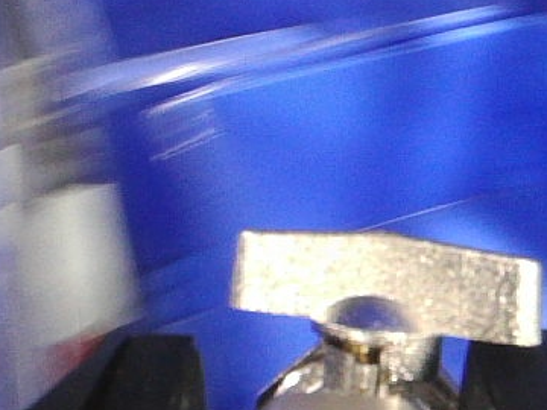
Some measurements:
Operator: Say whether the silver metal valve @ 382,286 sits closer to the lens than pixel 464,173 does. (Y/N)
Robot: Y
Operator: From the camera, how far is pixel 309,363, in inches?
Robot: 4 inches
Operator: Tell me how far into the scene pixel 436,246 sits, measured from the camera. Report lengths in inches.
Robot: 4 inches
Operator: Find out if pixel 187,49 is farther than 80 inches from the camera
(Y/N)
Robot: N
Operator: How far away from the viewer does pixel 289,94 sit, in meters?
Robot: 0.51 meters
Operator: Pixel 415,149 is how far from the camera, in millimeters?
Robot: 599 millimeters
